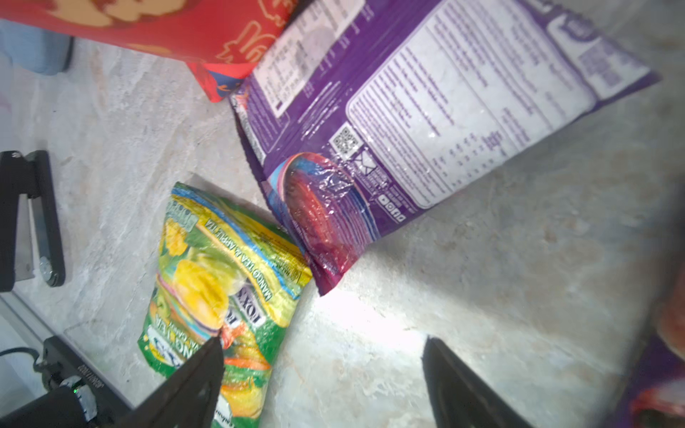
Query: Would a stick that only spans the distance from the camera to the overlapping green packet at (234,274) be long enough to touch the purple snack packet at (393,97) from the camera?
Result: Yes.
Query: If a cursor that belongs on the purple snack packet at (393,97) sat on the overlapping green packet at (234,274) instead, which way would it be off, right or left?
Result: Left.
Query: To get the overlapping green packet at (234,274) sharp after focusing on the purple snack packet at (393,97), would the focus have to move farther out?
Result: Yes.
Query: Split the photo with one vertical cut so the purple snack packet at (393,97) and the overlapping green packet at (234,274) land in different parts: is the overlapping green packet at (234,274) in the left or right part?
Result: Left.
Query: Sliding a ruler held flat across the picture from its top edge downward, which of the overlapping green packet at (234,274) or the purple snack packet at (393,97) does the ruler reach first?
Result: The purple snack packet.
